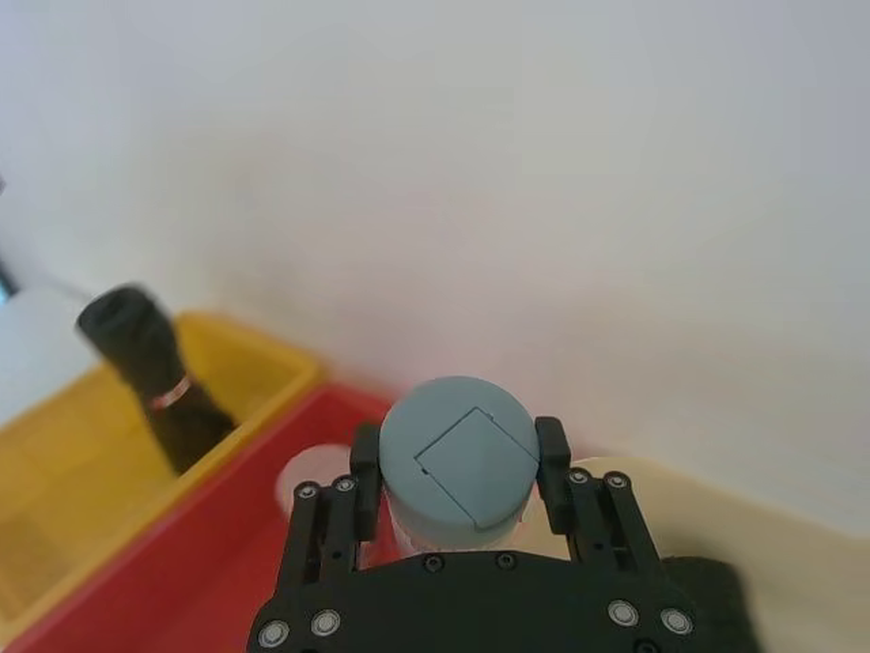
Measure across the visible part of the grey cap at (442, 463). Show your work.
True size ≈ 4.7 cm
Edge pixels: (379, 463), (538, 463)
Apparent size = 538 − 379 = 159 px
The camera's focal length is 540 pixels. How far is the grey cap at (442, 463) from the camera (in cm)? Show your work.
Distance = focal length × true size ÷ apparent size = 540 × 4.7 ÷ 159 = 16.0 cm
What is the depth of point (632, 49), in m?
0.190
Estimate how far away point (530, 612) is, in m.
0.102
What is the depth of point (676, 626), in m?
0.099
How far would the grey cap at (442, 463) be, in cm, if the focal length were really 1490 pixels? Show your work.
Distance = focal length × true size ÷ apparent size = 1490 × 4.7 ÷ 159 = 44.0 cm
